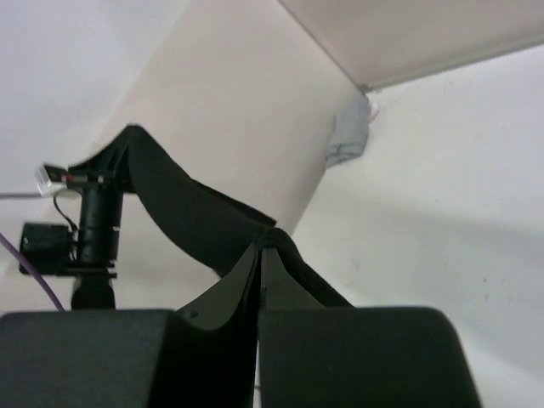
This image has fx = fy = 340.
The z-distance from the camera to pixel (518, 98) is 24 inches.
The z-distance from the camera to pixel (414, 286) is 23 inches.
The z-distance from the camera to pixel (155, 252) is 32 inches.
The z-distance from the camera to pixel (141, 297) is 32 inches.
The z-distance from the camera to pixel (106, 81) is 28 inches.
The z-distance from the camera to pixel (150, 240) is 32 inches.
